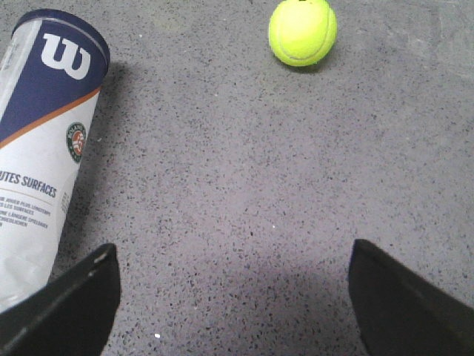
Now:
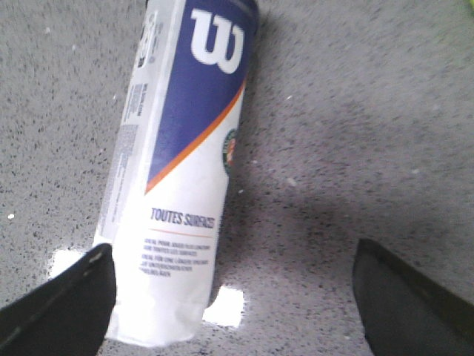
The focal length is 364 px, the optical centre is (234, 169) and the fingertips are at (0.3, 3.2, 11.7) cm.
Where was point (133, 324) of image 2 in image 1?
out of view
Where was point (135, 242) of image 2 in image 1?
out of view
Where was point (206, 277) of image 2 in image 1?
[45, 239]
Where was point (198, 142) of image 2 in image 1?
[41, 122]
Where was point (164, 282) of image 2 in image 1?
out of view
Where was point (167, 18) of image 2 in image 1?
[23, 40]
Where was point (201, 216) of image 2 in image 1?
[40, 181]
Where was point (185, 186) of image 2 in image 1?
[25, 154]
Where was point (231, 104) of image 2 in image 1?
[78, 101]
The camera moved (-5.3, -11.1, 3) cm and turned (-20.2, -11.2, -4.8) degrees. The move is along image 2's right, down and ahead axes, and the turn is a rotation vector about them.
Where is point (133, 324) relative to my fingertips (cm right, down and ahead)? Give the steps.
Match in image 1: out of view, so can't triangulate
Estimated depth: about 19.1 cm
Right of the camera: about -5.2 cm
Down from the camera: about 8.0 cm
Offset = (right, down, depth) - fingertips = (-5.2, 8.0, 19.1) - (0.3, 3.2, 11.7) = (-5.5, 4.8, 7.4) cm
Would closing now pinch that exact spot? no
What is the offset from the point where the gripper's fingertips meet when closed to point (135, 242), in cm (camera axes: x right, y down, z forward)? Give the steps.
Match in image 1: out of view, so can't triangulate
Estimated depth: about 19.6 cm
Right of the camera = (x - centre x) * depth / focal length = (135 - 234) * 19.6 / 364 = -5.3 cm
Down from the camera = (y - centre y) * depth / focal length = (242 - 169) * 19.6 / 364 = 3.9 cm
Offset = (right, down, depth) - fingertips = (-5.3, 3.9, 19.6) - (0.3, 3.2, 11.7) = (-5.6, 0.7, 7.9) cm
Would closing now pinch that exact spot? no
